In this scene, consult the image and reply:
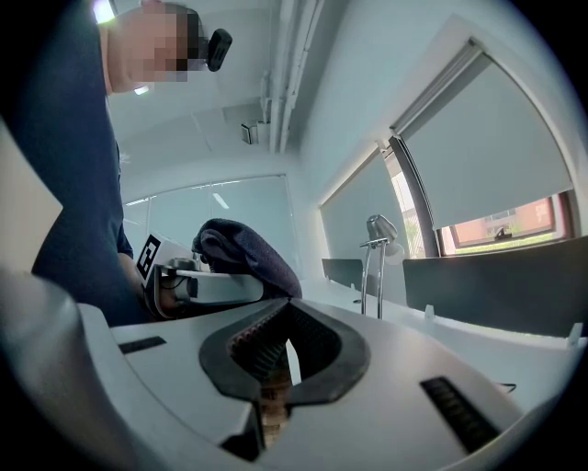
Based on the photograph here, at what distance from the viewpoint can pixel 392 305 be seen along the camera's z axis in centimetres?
60.5

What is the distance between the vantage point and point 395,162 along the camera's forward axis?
2.481ft

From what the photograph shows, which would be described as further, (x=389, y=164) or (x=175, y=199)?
(x=175, y=199)

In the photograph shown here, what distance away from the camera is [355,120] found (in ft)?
2.571

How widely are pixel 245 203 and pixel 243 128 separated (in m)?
1.232

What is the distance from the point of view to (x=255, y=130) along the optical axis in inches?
72.67

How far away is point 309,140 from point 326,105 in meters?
0.617

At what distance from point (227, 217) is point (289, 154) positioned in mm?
1431

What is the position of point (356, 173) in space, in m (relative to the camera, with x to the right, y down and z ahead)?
(0.535, -0.520, 1.087)

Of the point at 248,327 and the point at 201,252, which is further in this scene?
the point at 201,252

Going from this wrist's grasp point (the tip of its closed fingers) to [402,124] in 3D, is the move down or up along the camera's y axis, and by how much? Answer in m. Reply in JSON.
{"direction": "up", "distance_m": 0.695}

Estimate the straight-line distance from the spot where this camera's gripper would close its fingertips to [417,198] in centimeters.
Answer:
95.3

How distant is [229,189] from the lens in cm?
191.7

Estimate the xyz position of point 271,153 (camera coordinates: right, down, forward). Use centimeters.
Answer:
(-37.0, -132.4, 208.4)

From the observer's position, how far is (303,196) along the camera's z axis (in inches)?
81.01

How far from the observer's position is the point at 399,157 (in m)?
0.711

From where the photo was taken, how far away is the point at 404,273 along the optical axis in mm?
535

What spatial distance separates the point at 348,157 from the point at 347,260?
0.819 m

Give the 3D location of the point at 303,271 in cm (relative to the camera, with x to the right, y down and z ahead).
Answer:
(13.5, 53.5, 190.5)

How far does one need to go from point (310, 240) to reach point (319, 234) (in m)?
0.170

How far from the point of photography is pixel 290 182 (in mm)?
2063

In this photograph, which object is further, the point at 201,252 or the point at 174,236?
the point at 174,236

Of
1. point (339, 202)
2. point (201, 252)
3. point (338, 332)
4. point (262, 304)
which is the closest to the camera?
point (338, 332)

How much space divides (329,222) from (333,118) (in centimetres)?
115.4

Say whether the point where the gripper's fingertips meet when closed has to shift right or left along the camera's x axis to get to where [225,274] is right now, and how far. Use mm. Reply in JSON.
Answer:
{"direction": "left", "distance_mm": 63}

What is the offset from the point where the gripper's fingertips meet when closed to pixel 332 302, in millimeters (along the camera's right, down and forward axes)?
(273, 424, 787)

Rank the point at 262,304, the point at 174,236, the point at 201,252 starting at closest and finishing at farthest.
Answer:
the point at 262,304, the point at 201,252, the point at 174,236
